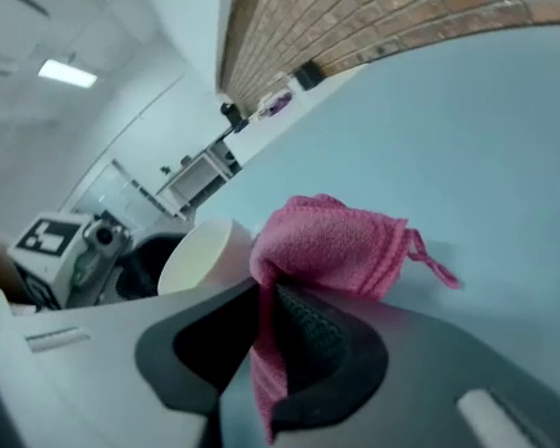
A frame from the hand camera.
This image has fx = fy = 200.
Order pixel column 419, row 177 and pixel column 426, row 281 by distance to the camera: which is closest?
Pixel column 426, row 281
Tell me the distance between pixel column 168, row 59 and pixel column 169, row 231.
455 cm
camera to pixel column 166, row 112 distance pls
320 cm
From where this photo was taken, how far away is pixel column 168, row 59?
267 cm
Please tell me the depth of pixel column 194, row 155 as seen from the camera.
377 cm
